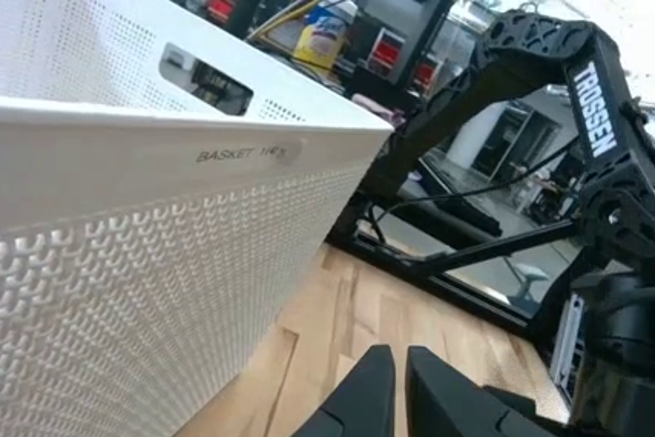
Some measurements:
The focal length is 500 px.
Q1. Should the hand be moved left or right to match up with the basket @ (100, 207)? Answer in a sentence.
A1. Measured against the claw, the basket @ (100, 207) lies left.

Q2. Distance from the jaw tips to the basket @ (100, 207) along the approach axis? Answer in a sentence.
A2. Depth-wise, along the approach, the basket @ (100, 207) lies in front of the fingers by 0.6 cm.

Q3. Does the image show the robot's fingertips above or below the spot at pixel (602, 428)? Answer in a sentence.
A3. In the image, the robot's fingertips are above the spot at pixel (602, 428).

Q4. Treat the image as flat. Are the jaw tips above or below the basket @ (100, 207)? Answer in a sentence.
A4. The jaw tips appear below the basket @ (100, 207) in the image.

